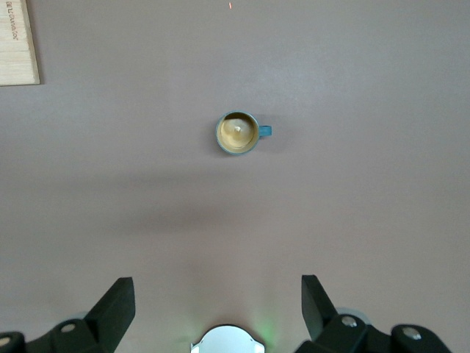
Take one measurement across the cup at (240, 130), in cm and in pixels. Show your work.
True span ≈ 9.1 cm
Endpoints: (227, 113), (253, 147)
Span in pixels = √((253 - 227)² + (147 - 113)²) = 43 px
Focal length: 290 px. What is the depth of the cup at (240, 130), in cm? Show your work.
Depth = focal length × true span / span in pixels = 290 × 9.1 / 43 = 61.4 cm
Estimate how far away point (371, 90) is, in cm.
59.4
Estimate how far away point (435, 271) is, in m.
0.670
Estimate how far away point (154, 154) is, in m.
0.628
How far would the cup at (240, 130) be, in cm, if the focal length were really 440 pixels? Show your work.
Depth = focal length × true span / span in pixels = 440 × 9.1 / 43 = 93.1 cm
